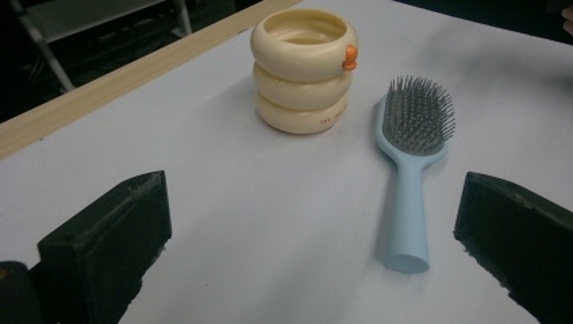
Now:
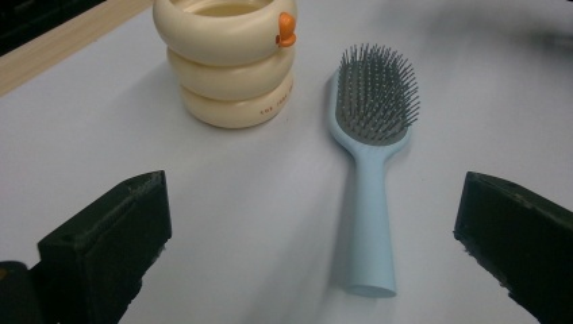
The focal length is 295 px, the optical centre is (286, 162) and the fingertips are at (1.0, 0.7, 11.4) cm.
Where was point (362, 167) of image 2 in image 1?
[403, 171]
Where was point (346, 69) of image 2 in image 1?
[393, 94]
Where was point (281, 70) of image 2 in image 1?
[341, 90]
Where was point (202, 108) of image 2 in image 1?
[274, 115]
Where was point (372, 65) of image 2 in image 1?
[415, 91]
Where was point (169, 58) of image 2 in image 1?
[254, 73]
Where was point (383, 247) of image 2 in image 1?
[419, 229]
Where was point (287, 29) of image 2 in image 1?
[351, 57]
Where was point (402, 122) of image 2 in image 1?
[439, 137]
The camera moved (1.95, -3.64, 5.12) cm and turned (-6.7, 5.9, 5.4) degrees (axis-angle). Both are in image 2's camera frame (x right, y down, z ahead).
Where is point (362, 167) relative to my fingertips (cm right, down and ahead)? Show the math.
Match in image 1: (403, 171)
Lens distortion: small
With the camera's turn undone = (403, 171) rotated by (6.7, -5.9, -5.4) degrees = (368, 127)
Disparity in y = 127 - 167 = -40 px
Pixels from centre = 127 - 162 = -35 px
Depth = (focal length * move down - pixels from centre * move ahead) / disparity = (295 * (-3.64) - (-35) * 5.12) / (-40) = (-1073.8 - (-179.2)) / (-40) = -894.6 / (-40) = 22.4 cm
Right of the camera = (x - centre x) * depth / focal length = (362 - 286) * 22.4 / 295 = 5.8 cm
Down from the camera = (y - centre y) * depth / focal length = (167 - 162) * 22.4 / 295 = 0.4 cm
Offset = (right, down, depth) - fingertips = (5.8, 0.4, 22.4) - (1.0, 0.7, 11.4) = (4.8, -0.3, 11.0) cm
Is that point where the fingertips would close? no
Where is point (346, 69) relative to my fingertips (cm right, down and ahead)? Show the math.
Match in image 1: (393, 94)
Lens distortion: small
With the camera's turn undone = (393, 94) rotated by (6.7, -5.9, -5.4) degrees = (354, 51)
Disparity in y = 51 - 69 = -18 px
Pixels from centre = 51 - 162 = -111 px
Depth = (focal length * move down - pixels from centre * move ahead) / disparity = (295 * (-3.64) - (-111) * 5.12) / (-18) = (-1073.8 - (-568.32)) / (-18) = -505.48 / (-18) = 28.1 cm
Right of the camera = (x - centre x) * depth / focal length = (346 - 286) * 28.1 / 295 = 5.7 cm
Down from the camera = (y - centre y) * depth / focal length = (69 - 162) * 28.1 / 295 = -8.9 cm
Offset = (right, down, depth) - fingertips = (5.7, -8.9, 28.1) - (1.0, 0.7, 11.4) = (4.7, -9.6, 16.7) cm
Is that point where the fingertips would close? no
